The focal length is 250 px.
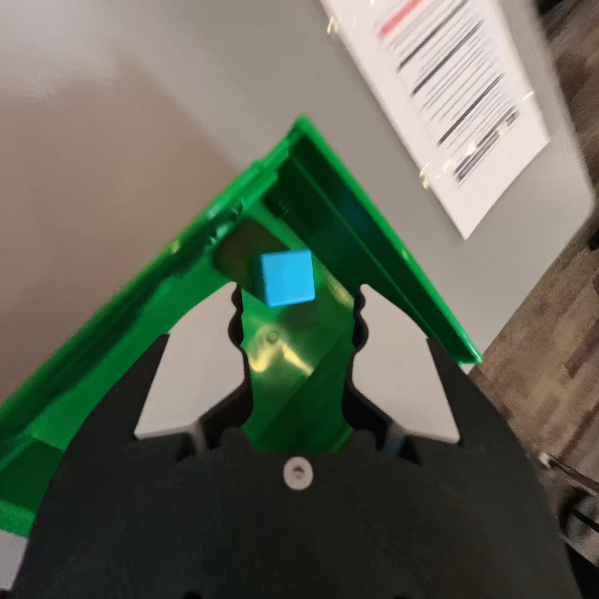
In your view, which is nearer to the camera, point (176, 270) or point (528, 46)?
point (176, 270)

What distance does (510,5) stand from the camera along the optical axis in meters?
0.28

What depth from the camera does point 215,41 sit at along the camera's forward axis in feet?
0.64

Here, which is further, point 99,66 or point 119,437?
point 99,66

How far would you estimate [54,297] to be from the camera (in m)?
0.19

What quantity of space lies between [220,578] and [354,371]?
0.05 meters

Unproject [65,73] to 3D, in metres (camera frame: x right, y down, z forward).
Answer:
(-0.158, -0.152, 0.169)

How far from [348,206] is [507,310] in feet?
1.09

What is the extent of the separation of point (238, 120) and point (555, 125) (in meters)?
0.41

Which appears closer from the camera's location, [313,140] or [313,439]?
[313,140]

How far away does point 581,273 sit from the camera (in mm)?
1567

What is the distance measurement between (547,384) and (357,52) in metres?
2.21

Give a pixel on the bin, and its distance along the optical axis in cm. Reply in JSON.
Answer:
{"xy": [356, 243], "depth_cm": 18.0}

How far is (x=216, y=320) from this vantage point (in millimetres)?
99

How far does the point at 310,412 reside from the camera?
251mm

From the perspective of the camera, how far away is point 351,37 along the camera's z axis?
0.23 metres

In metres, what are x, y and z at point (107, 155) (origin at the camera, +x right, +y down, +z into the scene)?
(-0.140, -0.105, 0.184)

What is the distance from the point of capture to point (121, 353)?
0.20 meters
